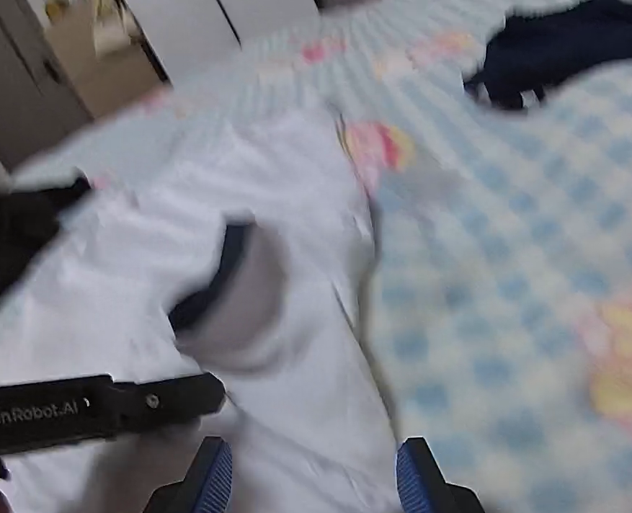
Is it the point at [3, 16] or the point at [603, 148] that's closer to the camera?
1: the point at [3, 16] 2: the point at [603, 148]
2
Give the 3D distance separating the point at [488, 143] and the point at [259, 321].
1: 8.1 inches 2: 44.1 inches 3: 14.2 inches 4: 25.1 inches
1
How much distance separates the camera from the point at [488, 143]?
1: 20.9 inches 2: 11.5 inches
2
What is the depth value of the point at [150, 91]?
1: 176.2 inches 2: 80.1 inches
2
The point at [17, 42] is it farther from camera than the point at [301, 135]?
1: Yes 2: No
1
